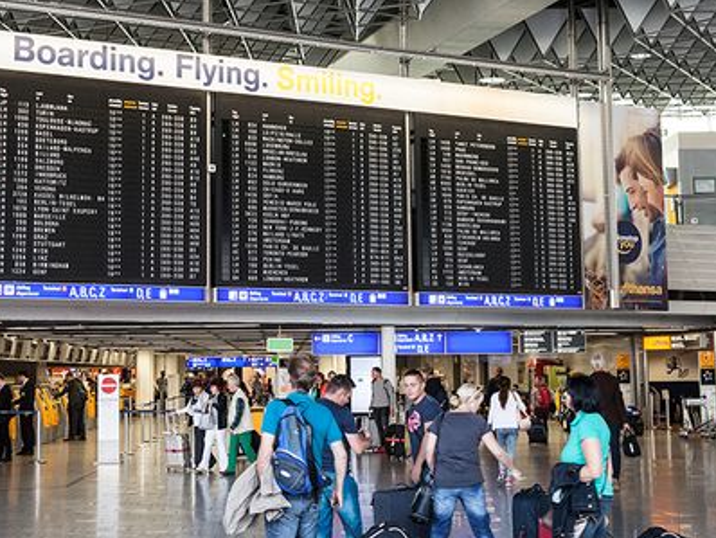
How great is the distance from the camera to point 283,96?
1822 centimetres

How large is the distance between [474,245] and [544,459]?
4.94m

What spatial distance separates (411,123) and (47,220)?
236 inches

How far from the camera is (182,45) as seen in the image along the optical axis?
25514 millimetres

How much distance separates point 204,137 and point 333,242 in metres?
2.49

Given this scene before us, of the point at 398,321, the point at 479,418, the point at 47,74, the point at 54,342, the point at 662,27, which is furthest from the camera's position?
the point at 54,342

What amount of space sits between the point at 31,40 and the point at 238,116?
3.10 m

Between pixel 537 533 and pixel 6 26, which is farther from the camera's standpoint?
pixel 6 26

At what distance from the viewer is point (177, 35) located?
24.8 meters

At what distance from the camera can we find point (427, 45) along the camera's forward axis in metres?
22.6

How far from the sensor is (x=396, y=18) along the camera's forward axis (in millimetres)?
23133

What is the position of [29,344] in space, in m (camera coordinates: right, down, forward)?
(-7.62, 1.75, 28.32)

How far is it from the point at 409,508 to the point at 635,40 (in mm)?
18747

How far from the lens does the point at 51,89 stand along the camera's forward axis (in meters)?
16.4

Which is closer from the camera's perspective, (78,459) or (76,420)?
(78,459)

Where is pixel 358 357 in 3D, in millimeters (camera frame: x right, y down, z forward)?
(7, 1485, 20923)

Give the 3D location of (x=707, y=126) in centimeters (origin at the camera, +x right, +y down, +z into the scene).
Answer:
(1215, -496, 4330)

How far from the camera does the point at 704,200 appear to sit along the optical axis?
90.2 ft

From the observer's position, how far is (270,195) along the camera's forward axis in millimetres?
17804

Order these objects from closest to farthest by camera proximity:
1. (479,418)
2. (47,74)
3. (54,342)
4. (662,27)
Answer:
(479,418) → (47,74) → (662,27) → (54,342)

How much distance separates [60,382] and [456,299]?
19.8 metres

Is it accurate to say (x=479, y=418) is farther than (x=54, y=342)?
No

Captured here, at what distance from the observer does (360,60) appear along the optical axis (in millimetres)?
25014
